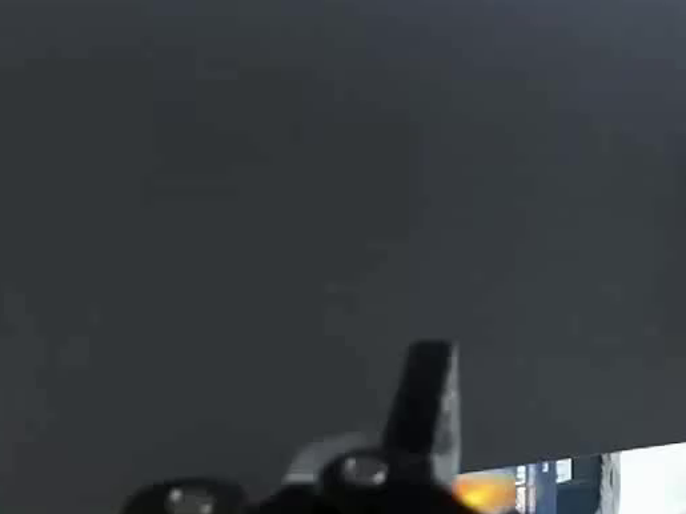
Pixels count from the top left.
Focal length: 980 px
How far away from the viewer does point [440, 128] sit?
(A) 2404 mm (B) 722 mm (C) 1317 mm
B
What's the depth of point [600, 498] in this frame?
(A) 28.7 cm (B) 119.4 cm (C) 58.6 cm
B
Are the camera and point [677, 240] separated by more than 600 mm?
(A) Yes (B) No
A
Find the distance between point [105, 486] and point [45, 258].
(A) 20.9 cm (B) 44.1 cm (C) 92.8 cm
A
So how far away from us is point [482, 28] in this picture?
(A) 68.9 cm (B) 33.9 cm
A
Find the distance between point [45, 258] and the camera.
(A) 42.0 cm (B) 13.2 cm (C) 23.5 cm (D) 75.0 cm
D
